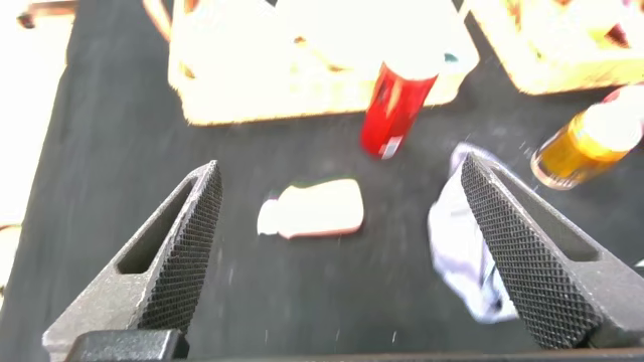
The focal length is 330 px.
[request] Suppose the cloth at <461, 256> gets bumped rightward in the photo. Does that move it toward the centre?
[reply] No
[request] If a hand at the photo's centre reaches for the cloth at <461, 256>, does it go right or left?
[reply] Right
